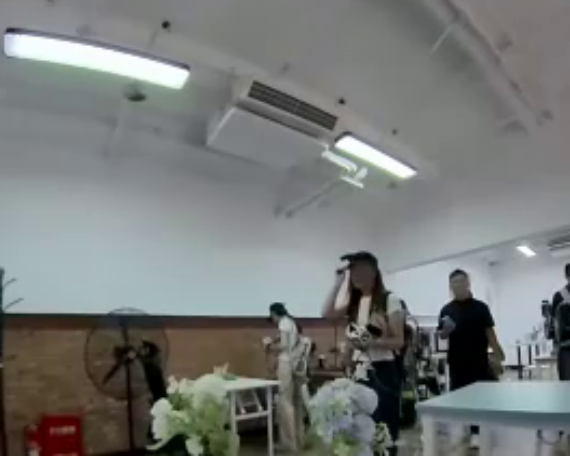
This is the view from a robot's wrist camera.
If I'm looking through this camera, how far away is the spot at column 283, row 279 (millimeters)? Roughly 4143 millimeters.
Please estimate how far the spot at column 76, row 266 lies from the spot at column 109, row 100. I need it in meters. Around 1.567 meters.
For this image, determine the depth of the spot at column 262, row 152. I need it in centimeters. It's 305.2 centimeters away.
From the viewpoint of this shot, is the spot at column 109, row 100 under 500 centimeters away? Yes
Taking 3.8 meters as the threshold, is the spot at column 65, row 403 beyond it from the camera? No
